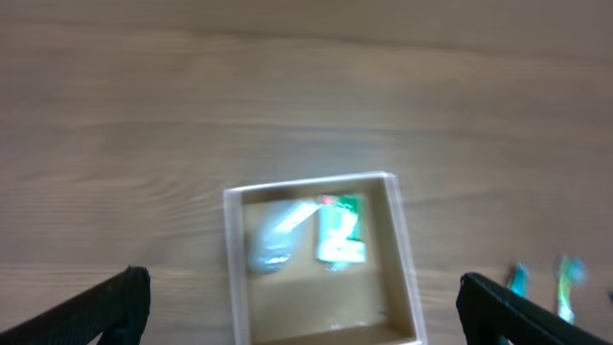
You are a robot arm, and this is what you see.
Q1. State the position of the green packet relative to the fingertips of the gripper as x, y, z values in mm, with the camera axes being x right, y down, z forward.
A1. 48, 68, 343

